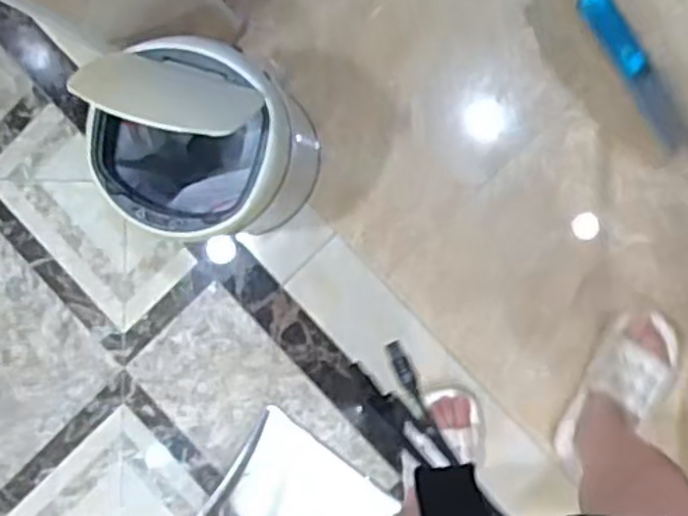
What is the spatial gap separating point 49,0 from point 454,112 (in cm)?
64.7

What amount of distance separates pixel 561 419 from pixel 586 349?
0.113 metres

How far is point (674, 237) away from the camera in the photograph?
121.5 cm

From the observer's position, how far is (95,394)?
134.0 cm

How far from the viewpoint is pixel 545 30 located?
1.214m

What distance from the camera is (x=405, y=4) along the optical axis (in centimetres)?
125.6

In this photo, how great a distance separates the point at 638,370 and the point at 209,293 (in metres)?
0.660

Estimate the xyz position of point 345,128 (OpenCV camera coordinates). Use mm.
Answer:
(2, -202, 1275)

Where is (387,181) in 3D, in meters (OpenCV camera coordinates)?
(0.068, -0.119, 1.276)

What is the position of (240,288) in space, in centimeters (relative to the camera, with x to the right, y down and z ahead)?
(-16.6, 4.8, 131.0)

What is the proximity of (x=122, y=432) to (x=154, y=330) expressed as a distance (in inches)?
7.01

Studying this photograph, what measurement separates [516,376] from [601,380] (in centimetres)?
13.1

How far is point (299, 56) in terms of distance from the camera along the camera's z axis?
128.4cm

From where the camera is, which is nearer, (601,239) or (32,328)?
(601,239)

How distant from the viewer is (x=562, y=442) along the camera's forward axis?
1.236m

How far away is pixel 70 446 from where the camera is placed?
53.04 inches

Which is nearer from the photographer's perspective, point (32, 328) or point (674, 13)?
point (674, 13)

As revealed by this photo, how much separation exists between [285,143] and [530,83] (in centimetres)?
45.7

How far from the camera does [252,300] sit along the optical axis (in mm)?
1308

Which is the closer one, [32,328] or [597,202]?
[597,202]

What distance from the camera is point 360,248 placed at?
1.275 m
